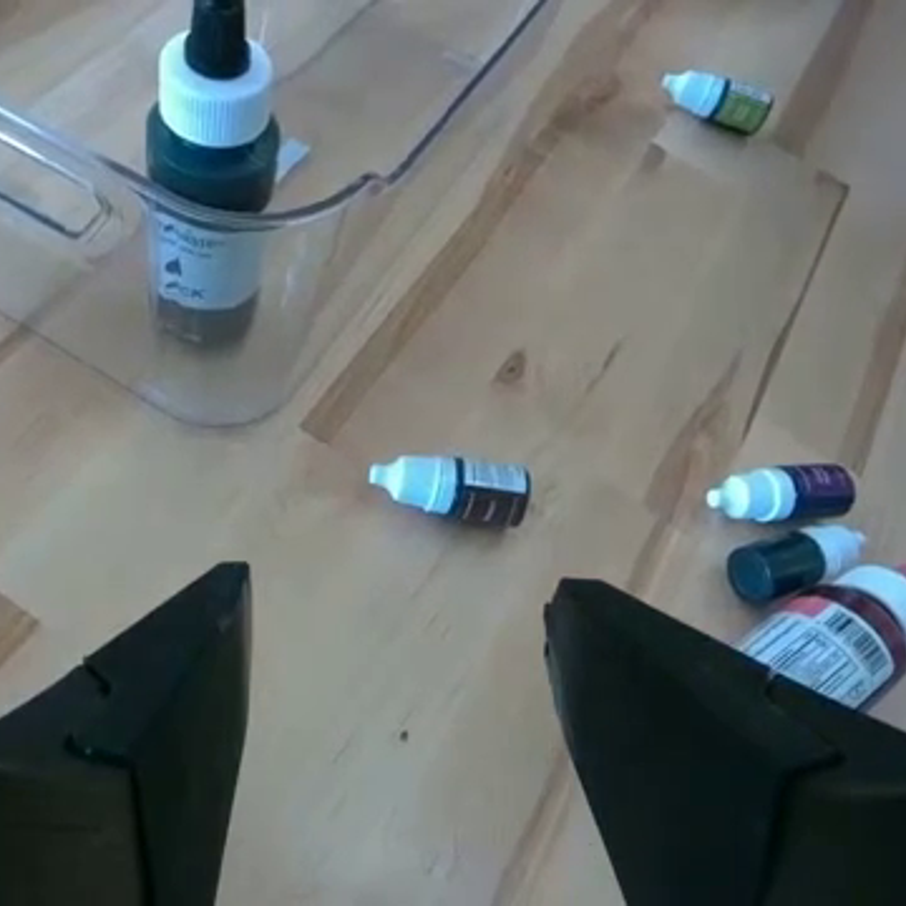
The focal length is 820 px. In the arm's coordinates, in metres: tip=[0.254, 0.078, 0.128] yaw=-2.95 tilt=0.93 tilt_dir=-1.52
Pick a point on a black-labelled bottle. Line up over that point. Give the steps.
Black-labelled bottle: pixel (474, 492)
Where the gripper would land: (286, 788)
Gap right in the image ≈ 0.051 m
Gap up in the image ≈ 0.082 m
Image right, in the arm's axes = (cos(yaw), sin(yaw)) = (cos(-2.95), sin(-2.95)) = (-0.982, -0.190)
Image up, in the arm's axes = (-sin(yaw), cos(yaw)) = (0.190, -0.982)
Move = gap right · image right + gap up · image up = 0.051 · (-0.982, -0.190) + 0.082 · (0.190, -0.982) = (-0.035, -0.090) m
Goal = tip + move = (0.254, 0.078) + (-0.035, -0.090) = (0.219, -0.012) m
Distance to move = √((-0.035)² + (-0.090)²) = 0.097 m
Lined up before the move (within 0.02 m)? 0.097 ≥ 0.02, so no
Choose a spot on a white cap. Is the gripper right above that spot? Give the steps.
White cap: pixel (212, 109)
Where the gripper would land: (286, 788)
Gap right in the image ≈ -0.036 m
Gap up in the image ≈ 0.131 m
Image right, in the arm's axes = (cos(yaw), sin(yaw)) = (cos(-2.95), sin(-2.95)) = (-0.982, -0.190)
Image up, in the arm's axes = (-sin(yaw), cos(yaw)) = (0.190, -0.982)
Move = gap right · image right + gap up · image up = -0.036 · (-0.982, -0.190) + 0.131 · (0.190, -0.982) = (0.060, -0.122) m
Goal = tip + move = (0.254, 0.078) + (0.060, -0.122) = (0.314, -0.044) m
Distance to move = √(0.060² + (-0.122)²) = 0.136 m
Lined up (within 0.02 m)? 0.136 ≥ 0.02, so no
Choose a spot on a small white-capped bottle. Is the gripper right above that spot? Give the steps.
Small white-capped bottle: pixel (710, 96)
Where the gripper would land: (286, 788)
Gap right in the image ≈ 0.180 m
Gap up in the image ≈ 0.294 m
Image right, in the arm's axes = (cos(yaw), sin(yaw)) = (cos(-2.95), sin(-2.95)) = (-0.982, -0.190)
Image up, in the arm's axes = (-sin(yaw), cos(yaw)) = (0.190, -0.982)
Move = gap right · image right + gap up · image up = 0.180 · (-0.982, -0.190) + 0.294 · (0.190, -0.982) = (-0.121, -0.323) m
Goal = tip + move = (0.254, 0.078) + (-0.121, -0.323) = (0.133, -0.245) m
Distance to move = √((-0.121)² + (-0.323)²) = 0.345 m
Lined up (within 0.02 m)? 0.345 ≥ 0.02, so no
